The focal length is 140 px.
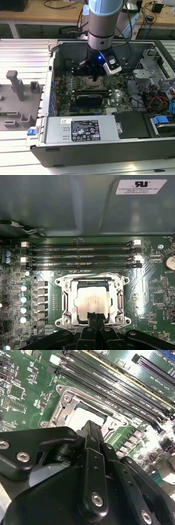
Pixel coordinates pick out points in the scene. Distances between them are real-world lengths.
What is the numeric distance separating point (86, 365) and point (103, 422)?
7.0 centimetres

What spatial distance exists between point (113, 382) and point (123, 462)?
0.313 feet

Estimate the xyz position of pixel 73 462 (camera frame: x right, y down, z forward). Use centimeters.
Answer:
(-1.1, 1.9, 10.9)

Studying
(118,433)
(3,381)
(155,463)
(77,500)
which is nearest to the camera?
(77,500)

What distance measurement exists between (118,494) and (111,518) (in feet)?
0.058

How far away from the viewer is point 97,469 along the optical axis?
0.274ft

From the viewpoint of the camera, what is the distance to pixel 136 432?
0.197 meters

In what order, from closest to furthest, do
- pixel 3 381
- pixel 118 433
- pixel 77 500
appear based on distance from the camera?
1. pixel 77 500
2. pixel 3 381
3. pixel 118 433

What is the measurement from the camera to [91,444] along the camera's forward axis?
4.45 inches

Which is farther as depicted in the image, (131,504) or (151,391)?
(151,391)

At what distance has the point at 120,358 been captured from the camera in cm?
15.2

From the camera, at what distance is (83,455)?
9.5 cm

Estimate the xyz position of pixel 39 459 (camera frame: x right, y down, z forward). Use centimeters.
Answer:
(-3.1, 1.4, 9.2)

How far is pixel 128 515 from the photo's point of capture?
0.226ft

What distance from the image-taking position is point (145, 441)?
20.8 cm

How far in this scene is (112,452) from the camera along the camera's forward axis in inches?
4.74

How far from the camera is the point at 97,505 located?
0.061 metres

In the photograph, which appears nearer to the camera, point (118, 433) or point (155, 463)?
point (118, 433)

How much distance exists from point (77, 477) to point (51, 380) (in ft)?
0.422

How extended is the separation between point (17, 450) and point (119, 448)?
166 mm

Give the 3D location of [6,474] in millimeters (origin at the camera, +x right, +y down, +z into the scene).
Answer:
(-38, 17, 66)

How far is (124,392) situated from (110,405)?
0.070 ft

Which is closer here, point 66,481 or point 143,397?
point 66,481
